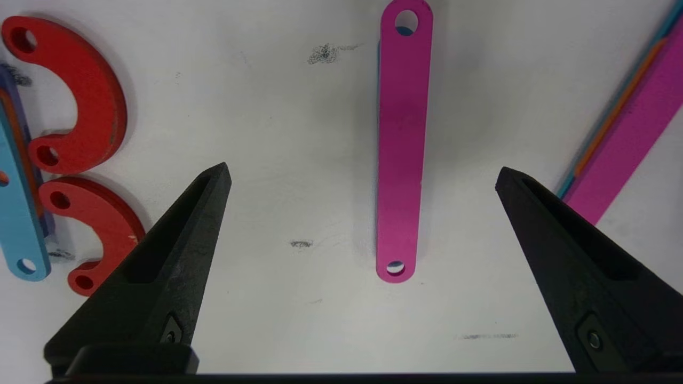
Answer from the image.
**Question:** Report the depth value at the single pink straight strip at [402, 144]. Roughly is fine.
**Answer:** That's 150 mm.

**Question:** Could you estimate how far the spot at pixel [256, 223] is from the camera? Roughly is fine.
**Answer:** It's roughly 180 mm from the lens.

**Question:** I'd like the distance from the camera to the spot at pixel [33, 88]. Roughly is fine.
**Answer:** About 155 mm from the camera.

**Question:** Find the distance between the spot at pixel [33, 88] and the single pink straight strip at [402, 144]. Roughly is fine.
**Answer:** My estimate is 169 mm.

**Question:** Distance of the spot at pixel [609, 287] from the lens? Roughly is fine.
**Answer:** About 72 mm from the camera.

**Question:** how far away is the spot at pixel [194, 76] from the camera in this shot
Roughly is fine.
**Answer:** Its depth is about 152 mm.

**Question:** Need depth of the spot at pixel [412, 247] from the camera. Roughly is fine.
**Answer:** Around 169 mm.

